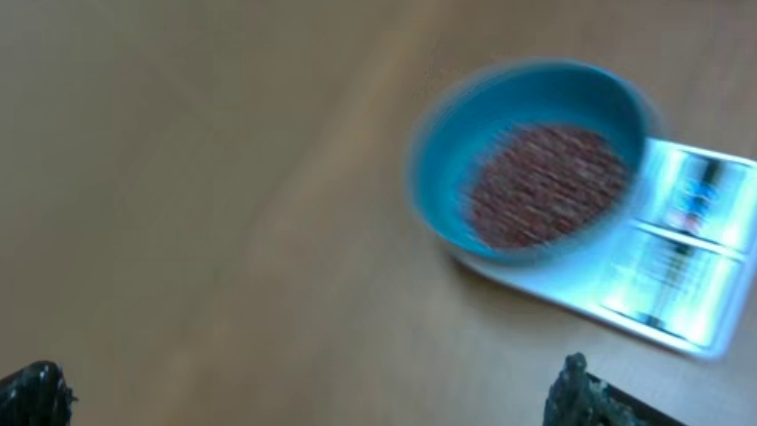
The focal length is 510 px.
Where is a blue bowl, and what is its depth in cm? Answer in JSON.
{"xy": [541, 92], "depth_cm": 40.9}
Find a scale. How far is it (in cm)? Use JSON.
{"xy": [659, 275], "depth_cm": 35.8}
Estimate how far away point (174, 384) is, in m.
0.565
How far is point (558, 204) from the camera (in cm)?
38.1
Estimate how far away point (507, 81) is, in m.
0.409
